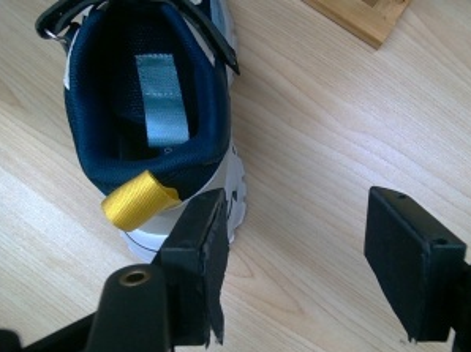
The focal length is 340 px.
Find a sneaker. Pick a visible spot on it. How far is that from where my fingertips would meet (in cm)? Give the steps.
Where the fingertips would meet: pixel (296, 209), depth ≈ 11.2 cm
Sneaker: pixel (147, 79), depth ≈ 18.0 cm
Forward = object depth - fingertip depth = 18.0 - 11.2 = 6.8 cm
Right of the fingertips ≈ -7.3 cm
Down from the fingertips ≈ -6.4 cm
Distance = √(forward² + right² + down²) = √(6.8² + (-7.3)² + (-6.4)²) = 11.9 cm
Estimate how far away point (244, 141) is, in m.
0.239
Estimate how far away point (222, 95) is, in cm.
16.3
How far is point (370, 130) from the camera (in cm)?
24.6
